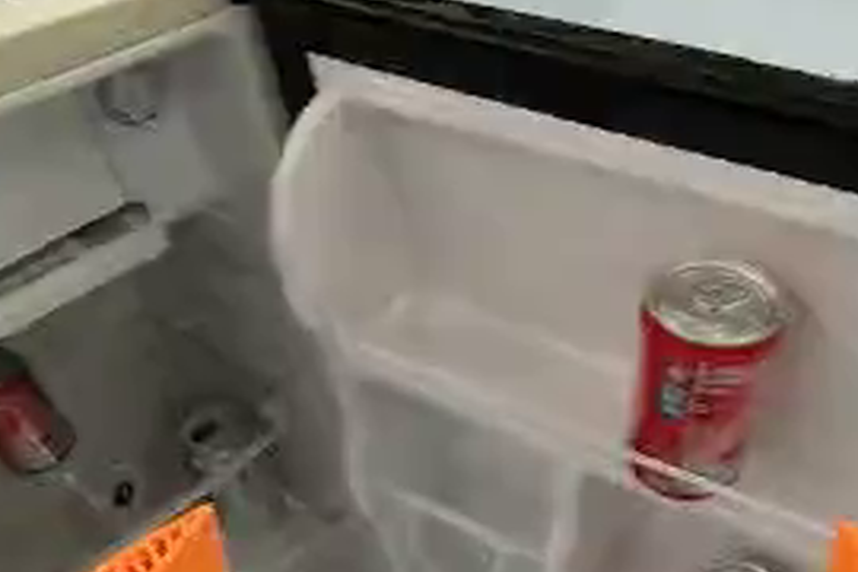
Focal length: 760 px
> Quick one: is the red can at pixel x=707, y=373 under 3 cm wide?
No
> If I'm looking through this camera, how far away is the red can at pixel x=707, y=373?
Approx. 30.3 cm
